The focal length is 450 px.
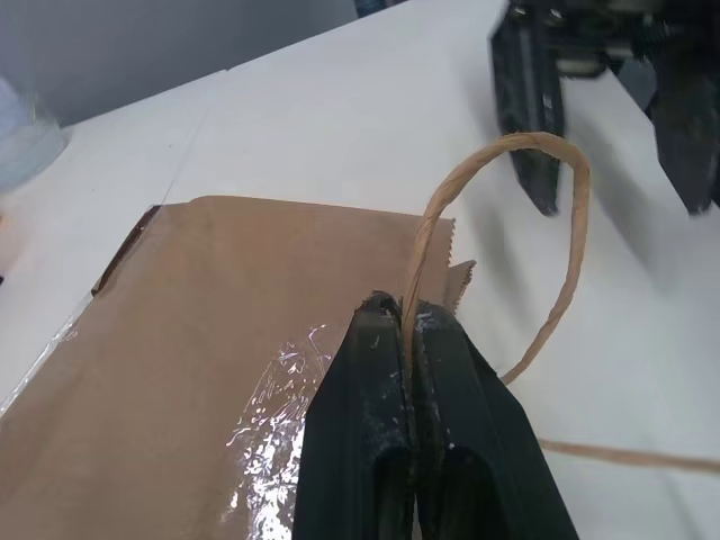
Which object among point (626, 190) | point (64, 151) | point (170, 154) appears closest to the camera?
point (626, 190)

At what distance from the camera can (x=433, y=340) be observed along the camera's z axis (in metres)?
0.074

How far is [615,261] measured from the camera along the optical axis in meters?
0.198

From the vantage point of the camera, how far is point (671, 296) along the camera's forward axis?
0.592 feet

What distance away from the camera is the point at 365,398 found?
0.064 metres

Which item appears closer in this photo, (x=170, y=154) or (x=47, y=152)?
(x=170, y=154)

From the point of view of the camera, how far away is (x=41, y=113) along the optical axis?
555mm

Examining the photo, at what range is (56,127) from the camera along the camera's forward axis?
570mm

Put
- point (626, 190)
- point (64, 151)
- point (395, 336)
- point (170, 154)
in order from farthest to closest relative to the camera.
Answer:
point (64, 151)
point (170, 154)
point (626, 190)
point (395, 336)

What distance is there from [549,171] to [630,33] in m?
0.060

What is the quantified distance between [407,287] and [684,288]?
0.157 meters

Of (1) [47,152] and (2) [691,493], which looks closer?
(2) [691,493]

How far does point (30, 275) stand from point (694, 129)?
0.438 meters

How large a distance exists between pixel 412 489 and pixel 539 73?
140 mm

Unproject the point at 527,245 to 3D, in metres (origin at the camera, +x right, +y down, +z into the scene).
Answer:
(0.082, -0.014, 0.216)

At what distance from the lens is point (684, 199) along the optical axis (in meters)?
0.158

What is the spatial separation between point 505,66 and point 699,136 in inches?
2.73

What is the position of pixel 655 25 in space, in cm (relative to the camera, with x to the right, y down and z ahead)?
(10.1, -8.6, 15.0)

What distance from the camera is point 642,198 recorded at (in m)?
0.216

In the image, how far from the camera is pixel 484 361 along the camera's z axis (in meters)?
0.072

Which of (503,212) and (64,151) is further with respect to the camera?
(64,151)

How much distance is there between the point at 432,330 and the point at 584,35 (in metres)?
0.135

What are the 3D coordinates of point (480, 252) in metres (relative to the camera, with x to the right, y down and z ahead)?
(0.060, -0.011, 0.220)
